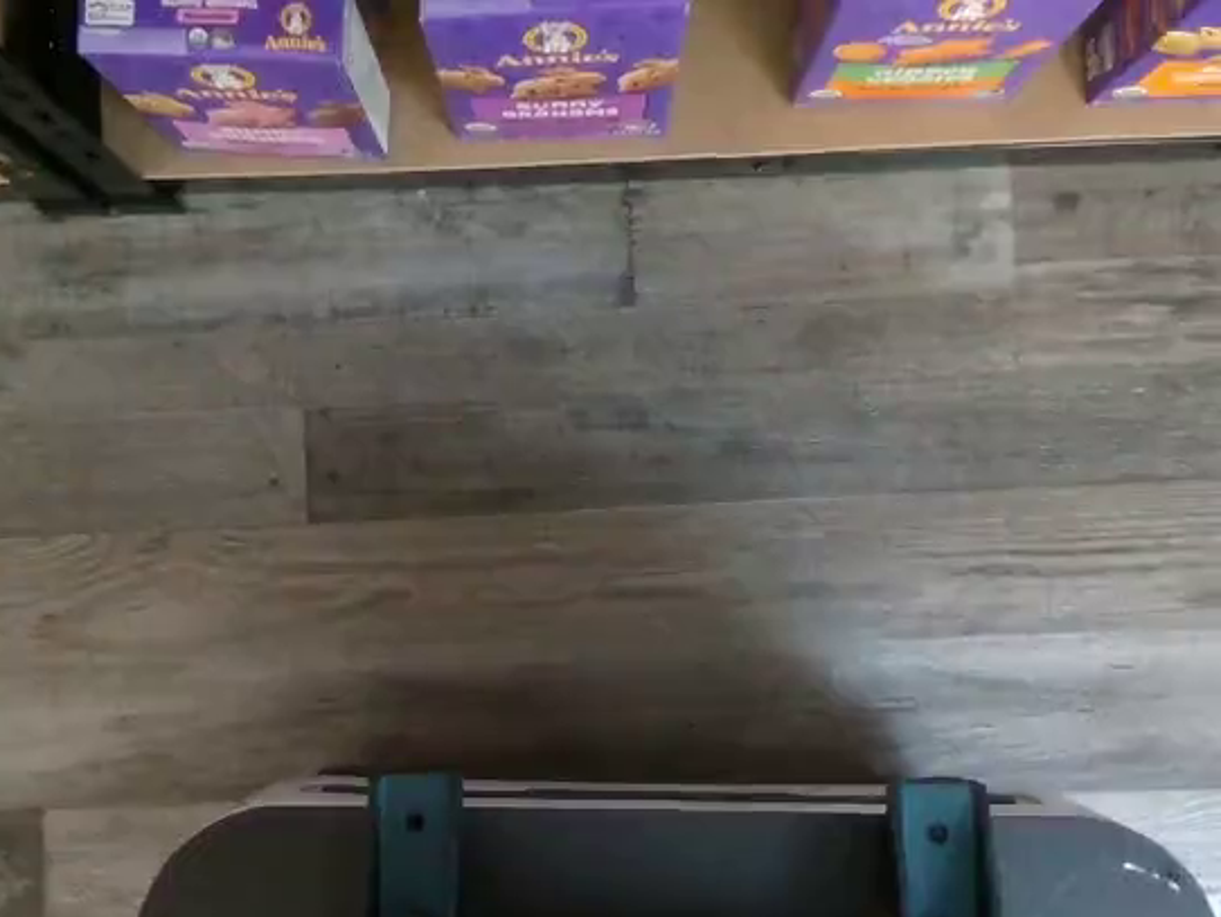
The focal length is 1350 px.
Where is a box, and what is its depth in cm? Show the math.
Position in the image: (868, 50)
Endpoints: (798, 51), (1057, 51)
Apparent span = 1057 - 798 = 259 px
True span ≈ 14.7 cm
Depth = focal length * true span / apparent span = 1350 * 14.7 / 259 = 76.6 cm
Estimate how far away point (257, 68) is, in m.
0.720
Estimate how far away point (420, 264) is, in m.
0.971
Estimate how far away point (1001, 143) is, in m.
0.897
